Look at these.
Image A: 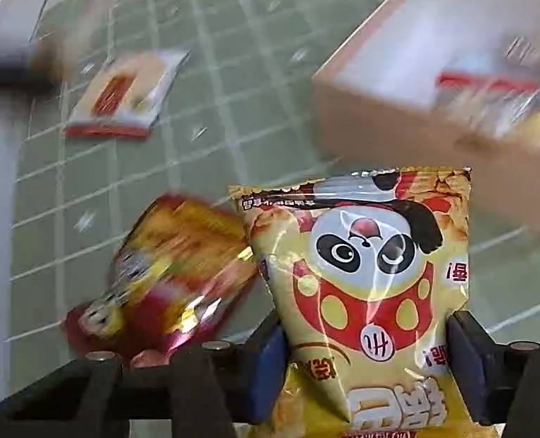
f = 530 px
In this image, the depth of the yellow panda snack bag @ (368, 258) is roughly 0.13 meters.
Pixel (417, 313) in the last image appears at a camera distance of 0.12 meters.
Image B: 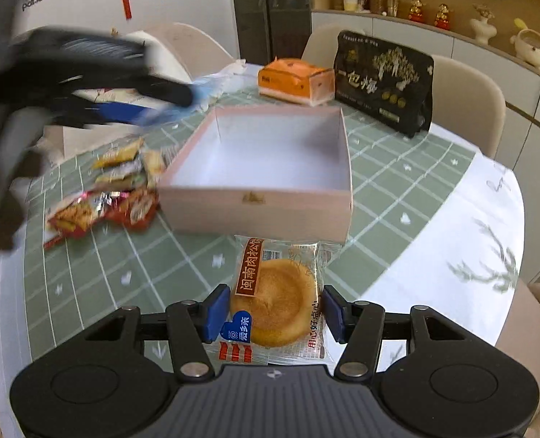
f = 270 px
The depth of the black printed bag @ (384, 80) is 0.42 meters.
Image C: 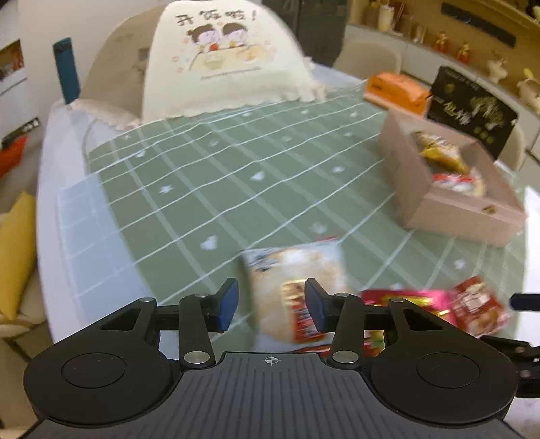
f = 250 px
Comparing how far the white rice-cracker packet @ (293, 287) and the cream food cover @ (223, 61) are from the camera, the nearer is the white rice-cracker packet.
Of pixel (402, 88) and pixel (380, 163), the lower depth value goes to pixel (380, 163).
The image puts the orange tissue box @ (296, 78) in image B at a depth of 0.49 meters.
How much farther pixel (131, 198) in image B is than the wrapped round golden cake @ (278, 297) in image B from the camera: 0.21 meters.
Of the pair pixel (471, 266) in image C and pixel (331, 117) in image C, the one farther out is pixel (331, 117) in image C.
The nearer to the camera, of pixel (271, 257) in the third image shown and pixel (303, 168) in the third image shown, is pixel (271, 257) in the third image shown.
